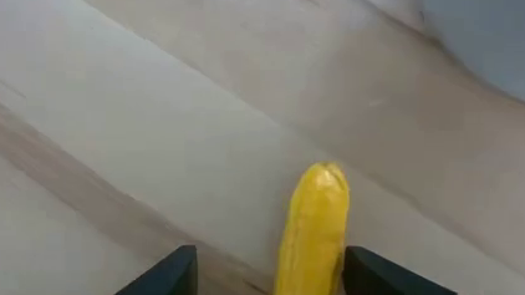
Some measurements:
From the end effector fingertips to the yellow banana-shaped toy @ (312,244) it is 0.4 in.
